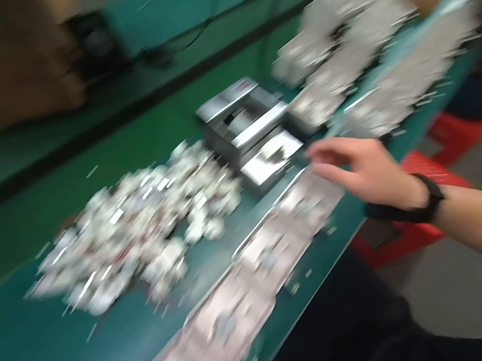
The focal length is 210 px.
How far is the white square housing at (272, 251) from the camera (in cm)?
40.2
